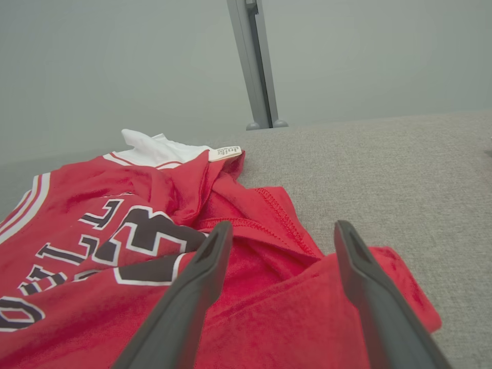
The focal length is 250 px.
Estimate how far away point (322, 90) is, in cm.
61.1
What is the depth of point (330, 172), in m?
0.24
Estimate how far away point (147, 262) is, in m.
0.15
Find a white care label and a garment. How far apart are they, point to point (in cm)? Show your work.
White care label: pixel (218, 154), depth ≈ 23.6 cm
Garment: pixel (116, 206), depth ≈ 18.9 cm
Difference in the image plane ≈ 8.2 cm
Depth difference = 23.6 - 18.9 = 4.7 cm
Straight-line distance = √(difference in the image plane² + depth difference²) = √(8.2² + 4.7²) = 9.5 cm
